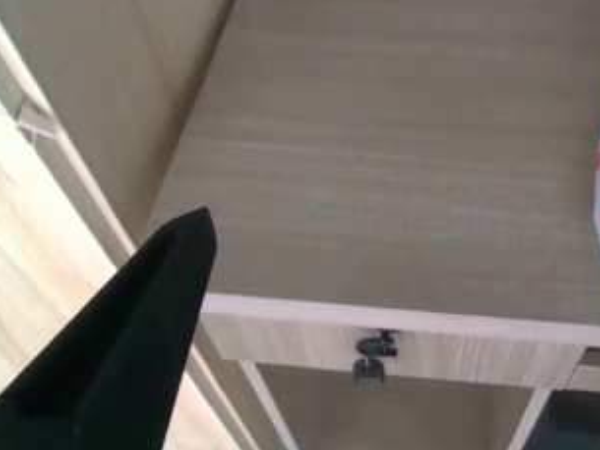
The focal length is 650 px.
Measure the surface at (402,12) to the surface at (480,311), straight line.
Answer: 312 mm.
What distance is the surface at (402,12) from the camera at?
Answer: 596 mm.
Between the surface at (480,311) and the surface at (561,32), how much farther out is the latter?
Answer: 155 mm.
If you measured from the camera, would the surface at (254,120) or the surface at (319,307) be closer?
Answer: The surface at (319,307).
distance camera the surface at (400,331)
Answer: 470 mm.
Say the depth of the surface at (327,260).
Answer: 444 mm.
